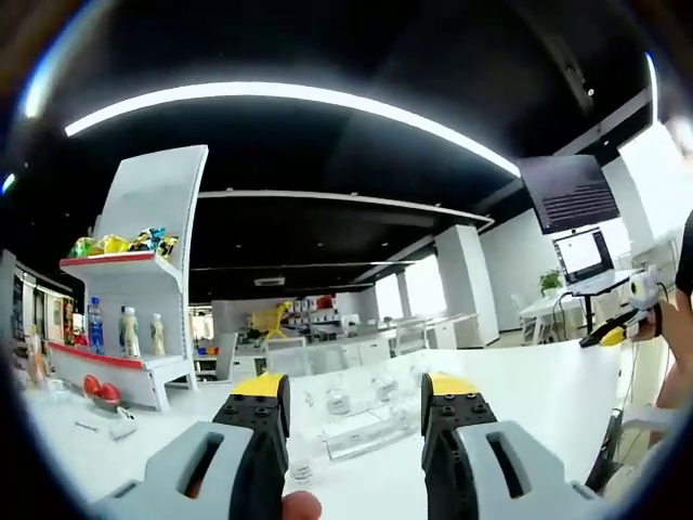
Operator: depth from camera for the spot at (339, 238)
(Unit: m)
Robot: 4.497
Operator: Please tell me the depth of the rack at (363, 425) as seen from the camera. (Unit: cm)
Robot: 35.7
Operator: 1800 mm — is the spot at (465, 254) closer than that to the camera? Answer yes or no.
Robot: no
